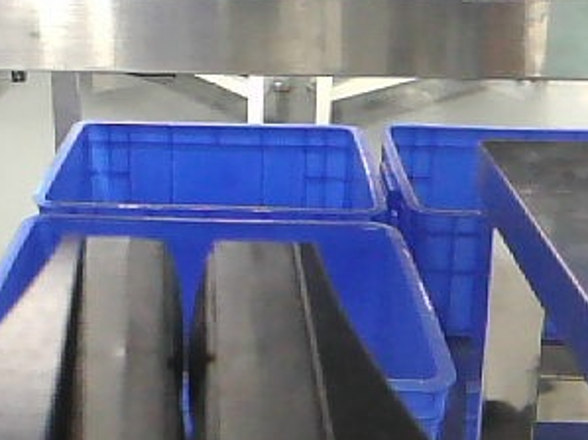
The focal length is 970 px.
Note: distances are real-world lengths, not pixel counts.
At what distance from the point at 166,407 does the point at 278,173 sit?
136.9 cm

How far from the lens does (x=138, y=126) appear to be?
1416mm

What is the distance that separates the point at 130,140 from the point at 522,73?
2.803 feet

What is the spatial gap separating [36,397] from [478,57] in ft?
1.97

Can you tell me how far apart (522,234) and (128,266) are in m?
0.50

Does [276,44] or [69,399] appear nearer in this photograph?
[69,399]

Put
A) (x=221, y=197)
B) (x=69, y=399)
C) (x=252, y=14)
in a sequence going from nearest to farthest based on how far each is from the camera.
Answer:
(x=69, y=399), (x=252, y=14), (x=221, y=197)

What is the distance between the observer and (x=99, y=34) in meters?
0.63

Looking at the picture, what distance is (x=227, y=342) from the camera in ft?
0.31

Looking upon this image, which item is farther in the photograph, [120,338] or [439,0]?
[439,0]

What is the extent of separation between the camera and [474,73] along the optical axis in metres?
0.67

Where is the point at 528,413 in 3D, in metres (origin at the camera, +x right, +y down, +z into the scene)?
(0.159, 0.131, 0.732)

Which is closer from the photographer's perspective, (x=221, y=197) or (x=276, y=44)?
(x=276, y=44)

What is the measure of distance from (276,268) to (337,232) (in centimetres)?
105.4

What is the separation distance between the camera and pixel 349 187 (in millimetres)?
1450

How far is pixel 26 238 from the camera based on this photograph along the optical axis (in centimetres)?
104.8

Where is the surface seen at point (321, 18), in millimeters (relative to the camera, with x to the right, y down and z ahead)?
(19, -132, 636)

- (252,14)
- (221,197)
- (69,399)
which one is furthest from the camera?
(221,197)

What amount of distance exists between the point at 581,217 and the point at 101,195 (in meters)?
0.97

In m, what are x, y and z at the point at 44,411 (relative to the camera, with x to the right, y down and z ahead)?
(-0.020, 0.016, 0.080)

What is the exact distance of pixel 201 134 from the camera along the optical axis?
4.655 feet

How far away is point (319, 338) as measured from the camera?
98 millimetres

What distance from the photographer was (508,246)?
610mm
